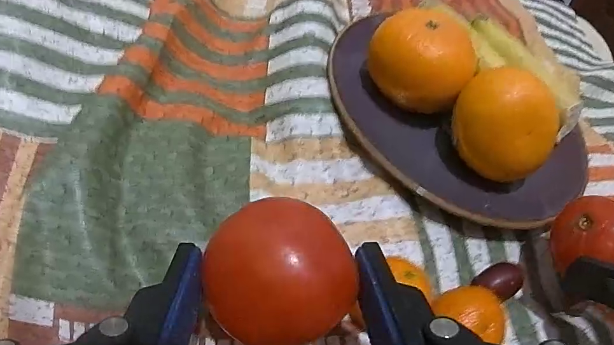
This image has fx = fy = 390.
### How much jaw opening does the red tomato-like fruit @ <278, 266> require? A rough figure will do.
Something like 44 mm.

### Depth comparison between the patchwork cloth @ <80, 114> and the red tomato-like fruit @ <278, 266>: which is farther?
The patchwork cloth is further.

